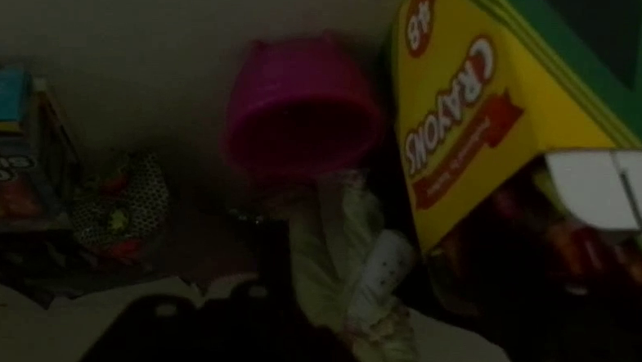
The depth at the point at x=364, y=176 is 287mm.
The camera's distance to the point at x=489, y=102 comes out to 156mm.
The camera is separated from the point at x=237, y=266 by 310mm.
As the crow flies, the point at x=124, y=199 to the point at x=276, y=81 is 89mm.
